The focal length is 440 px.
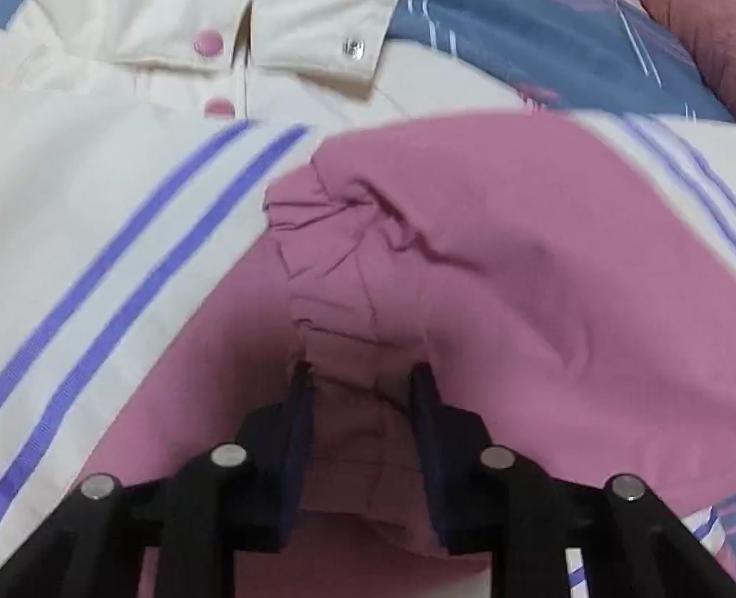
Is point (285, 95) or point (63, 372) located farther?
point (285, 95)

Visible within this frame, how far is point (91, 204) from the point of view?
0.139 meters

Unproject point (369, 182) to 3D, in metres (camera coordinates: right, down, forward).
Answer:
(0.001, -0.038, 0.139)

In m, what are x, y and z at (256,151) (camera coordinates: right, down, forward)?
(-0.043, -0.057, 0.160)

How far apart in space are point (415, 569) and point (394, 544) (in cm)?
1.6

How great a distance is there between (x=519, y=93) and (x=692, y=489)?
249mm

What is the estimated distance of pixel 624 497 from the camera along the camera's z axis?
67 millimetres

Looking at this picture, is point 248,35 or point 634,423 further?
point 248,35

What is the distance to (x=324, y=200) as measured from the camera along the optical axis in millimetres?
145

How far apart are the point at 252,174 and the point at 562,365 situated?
128mm

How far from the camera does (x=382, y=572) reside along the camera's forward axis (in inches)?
4.67

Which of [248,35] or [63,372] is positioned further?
[248,35]

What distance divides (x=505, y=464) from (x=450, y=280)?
69 mm

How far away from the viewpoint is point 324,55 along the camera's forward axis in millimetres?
189

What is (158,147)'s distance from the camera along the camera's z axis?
0.152 metres

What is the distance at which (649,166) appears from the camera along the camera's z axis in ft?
0.502

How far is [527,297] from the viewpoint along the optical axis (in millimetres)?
133

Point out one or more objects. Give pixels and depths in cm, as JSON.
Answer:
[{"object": "cuff", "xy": [354, 374], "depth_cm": 12.9}]
